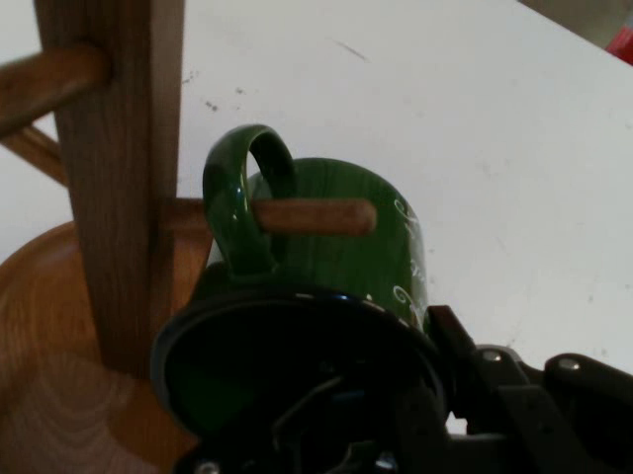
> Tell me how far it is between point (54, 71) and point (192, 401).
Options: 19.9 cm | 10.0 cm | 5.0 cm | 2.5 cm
10.0 cm
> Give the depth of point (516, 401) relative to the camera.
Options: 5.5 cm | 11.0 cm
11.0 cm
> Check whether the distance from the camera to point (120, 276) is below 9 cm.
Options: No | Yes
No
